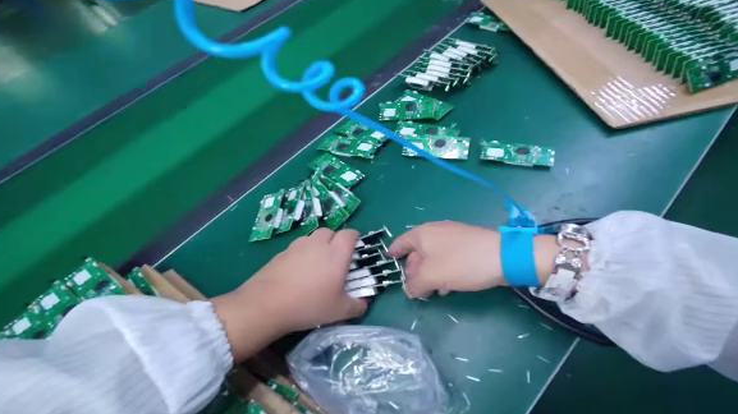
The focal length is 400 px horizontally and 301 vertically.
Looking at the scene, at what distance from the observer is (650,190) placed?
37.8 centimetres

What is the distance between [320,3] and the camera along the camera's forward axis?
69.3 cm

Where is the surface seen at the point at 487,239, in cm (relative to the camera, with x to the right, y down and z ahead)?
(7.7, 2.7, 26.9)

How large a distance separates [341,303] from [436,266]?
0.082m

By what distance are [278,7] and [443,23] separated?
1.113 feet

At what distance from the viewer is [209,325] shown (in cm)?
23.4

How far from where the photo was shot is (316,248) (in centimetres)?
32.1

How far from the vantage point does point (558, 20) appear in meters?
0.506

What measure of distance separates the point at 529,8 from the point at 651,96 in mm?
251

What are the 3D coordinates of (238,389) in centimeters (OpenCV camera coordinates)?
(-8.8, 16.2, 28.6)

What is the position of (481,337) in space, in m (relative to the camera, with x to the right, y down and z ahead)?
(0.087, 0.133, 0.327)

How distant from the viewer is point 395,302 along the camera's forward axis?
1.146 ft

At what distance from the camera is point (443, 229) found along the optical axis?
29.0 centimetres

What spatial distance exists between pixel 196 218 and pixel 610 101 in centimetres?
47.5

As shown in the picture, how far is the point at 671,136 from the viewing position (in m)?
0.400

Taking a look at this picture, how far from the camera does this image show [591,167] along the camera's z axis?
396 mm

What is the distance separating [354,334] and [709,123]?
43.3 cm
